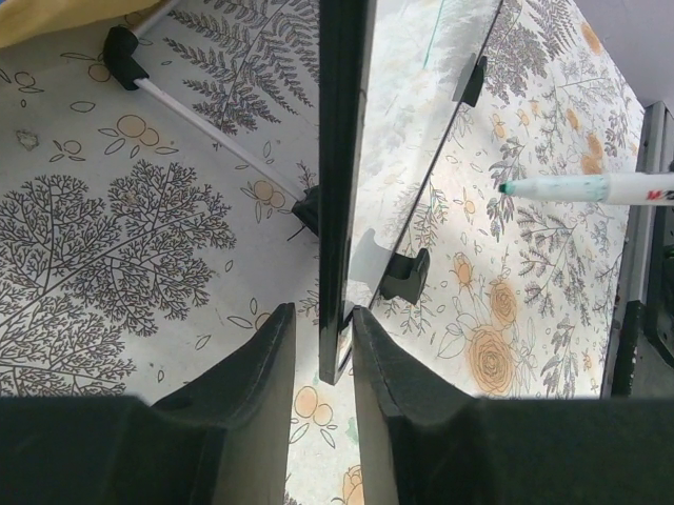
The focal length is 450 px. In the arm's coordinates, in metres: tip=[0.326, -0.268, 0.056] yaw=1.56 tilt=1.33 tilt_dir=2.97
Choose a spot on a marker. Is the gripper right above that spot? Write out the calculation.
Marker: at (637, 188)
Spot straight below the gripper: (261, 341)
Offset right in the image ≈ 0.061 m
Offset up in the image ≈ 0.030 m
Image right, in the arm's axes = (cos(yaw), sin(yaw)) = (cos(1.56), sin(1.56)) = (0.011, 1.000)
Image up, in the arm's axes = (-sin(yaw), cos(yaw)) = (-1.000, 0.011)
Move = offset right × image right + offset up × image up = 0.061 × (0.011, 1.000) + 0.030 × (-1.000, 0.011) = (-0.029, 0.061) m
New position = tip + move = (0.326, -0.268) + (-0.029, 0.061) = (0.297, -0.207) m
Length of the move = √((-0.029)² + 0.061²) = 0.068 m
Lined up (within 0.02 m)? 0.068 ≥ 0.02, so no
